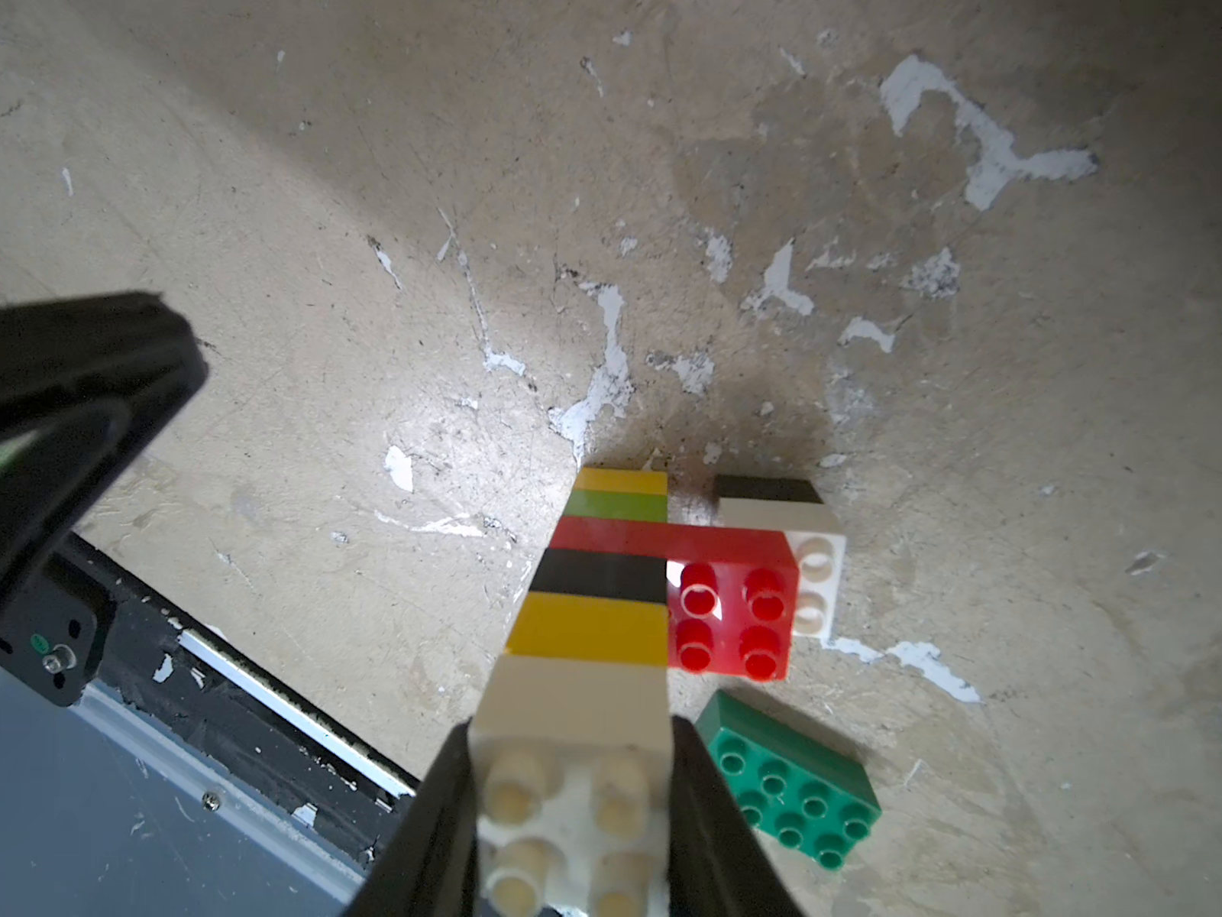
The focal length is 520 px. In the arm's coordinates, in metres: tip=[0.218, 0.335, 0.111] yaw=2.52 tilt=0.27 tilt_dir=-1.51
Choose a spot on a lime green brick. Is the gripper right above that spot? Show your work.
Lime green brick: at (646, 507)
Going straight down, the gripper lands at: (567, 750)
Error right in the picture ≈ 0.012 m
Error up in the picture ≈ 0.020 m
Picture right, in the arm's axes = (cos(yaw), sin(yaw)) = (cos(2.52), sin(2.52)) = (-0.813, 0.582)
Picture up, in the arm's axes = (-sin(yaw), cos(yaw)) = (-0.582, -0.813)
Move = error right × picture right + error up × picture up = 0.012 × (-0.813, 0.582) + 0.020 × (-0.582, -0.813) = (-0.021, -0.009) m
Target = tip + move = (0.218, 0.335) + (-0.021, -0.009) = (0.197, 0.326) m
Distance to move = √((-0.021)² + (-0.009)²) = 0.023 m
Lined up (within 0.02 m)? 0.023 ≥ 0.02, so no
